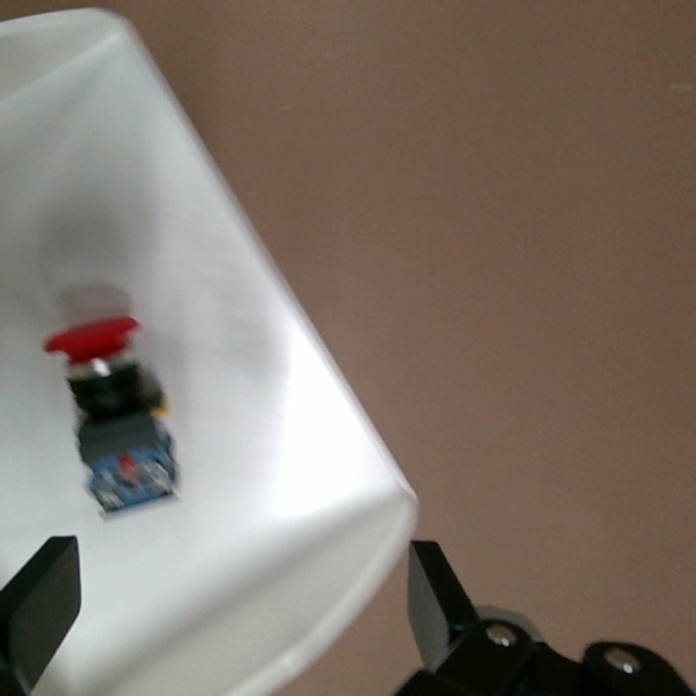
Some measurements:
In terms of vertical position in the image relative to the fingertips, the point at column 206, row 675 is further down.
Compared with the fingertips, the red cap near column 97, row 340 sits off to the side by 72 mm left.
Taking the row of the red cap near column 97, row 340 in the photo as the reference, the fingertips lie below it.
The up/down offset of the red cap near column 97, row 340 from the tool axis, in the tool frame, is 54 mm up.
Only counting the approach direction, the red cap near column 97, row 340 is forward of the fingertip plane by 92 mm.
